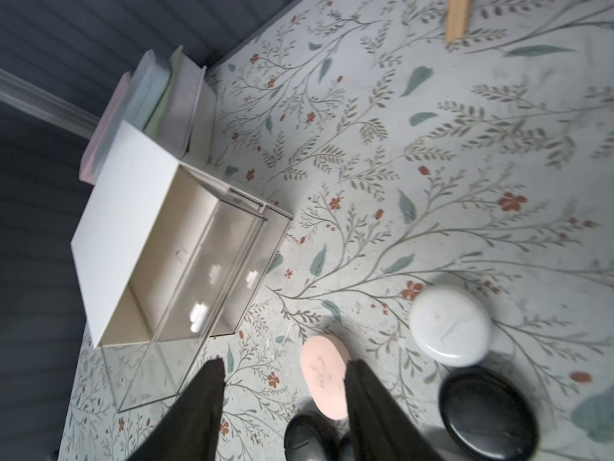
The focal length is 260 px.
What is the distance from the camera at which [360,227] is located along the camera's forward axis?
25.4cm

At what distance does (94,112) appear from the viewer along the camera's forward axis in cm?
63.1

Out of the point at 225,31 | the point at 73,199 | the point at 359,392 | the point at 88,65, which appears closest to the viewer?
the point at 359,392

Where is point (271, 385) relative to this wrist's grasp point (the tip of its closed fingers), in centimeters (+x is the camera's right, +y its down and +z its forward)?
(-3.1, 10.1, 17.3)

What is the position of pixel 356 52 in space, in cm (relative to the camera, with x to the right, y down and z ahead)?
(5.6, -19.3, 30.1)

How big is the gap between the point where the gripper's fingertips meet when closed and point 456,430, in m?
0.143

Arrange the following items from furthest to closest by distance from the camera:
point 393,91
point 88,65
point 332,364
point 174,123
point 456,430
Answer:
point 88,65, point 174,123, point 393,91, point 332,364, point 456,430

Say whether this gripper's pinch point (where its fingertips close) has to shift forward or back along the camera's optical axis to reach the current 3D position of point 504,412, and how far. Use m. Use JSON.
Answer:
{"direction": "forward", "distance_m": 0.066}

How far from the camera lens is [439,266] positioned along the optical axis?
21.3cm

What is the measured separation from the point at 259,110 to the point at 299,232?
197 mm

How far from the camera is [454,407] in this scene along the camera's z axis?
0.573 ft

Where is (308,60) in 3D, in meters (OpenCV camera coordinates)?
(0.001, -0.211, 0.342)

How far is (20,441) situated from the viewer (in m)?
0.494

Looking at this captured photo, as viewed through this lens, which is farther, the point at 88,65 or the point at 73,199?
the point at 73,199

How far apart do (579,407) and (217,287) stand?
0.264m

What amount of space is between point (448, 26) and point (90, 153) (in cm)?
55.8

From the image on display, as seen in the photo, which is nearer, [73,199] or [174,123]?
[174,123]

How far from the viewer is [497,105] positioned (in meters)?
0.214

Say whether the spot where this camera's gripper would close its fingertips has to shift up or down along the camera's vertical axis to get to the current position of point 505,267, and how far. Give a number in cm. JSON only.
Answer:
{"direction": "up", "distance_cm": 2.5}

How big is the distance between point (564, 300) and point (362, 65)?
0.263m

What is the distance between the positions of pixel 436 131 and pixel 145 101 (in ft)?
1.183

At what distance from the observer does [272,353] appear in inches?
10.87

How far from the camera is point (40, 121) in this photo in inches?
22.78

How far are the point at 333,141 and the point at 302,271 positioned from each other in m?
0.139

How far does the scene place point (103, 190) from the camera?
0.850ft

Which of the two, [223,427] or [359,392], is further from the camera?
[223,427]

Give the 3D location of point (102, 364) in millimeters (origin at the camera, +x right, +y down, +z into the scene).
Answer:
(-395, 241, 472)
